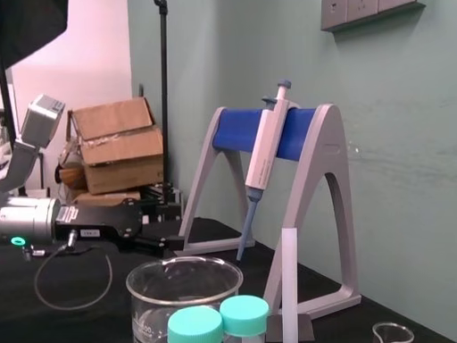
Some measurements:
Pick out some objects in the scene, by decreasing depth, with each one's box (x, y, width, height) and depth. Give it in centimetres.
cardboard box: [71, 97, 91, 98]; 172.6 cm
cardboard box: [74, 192, 66, 14]; 170.7 cm
pipette: [237, 80, 61, 182]; 44.9 cm
pipette stand: [178, 105, 183, 214]; 40.4 cm

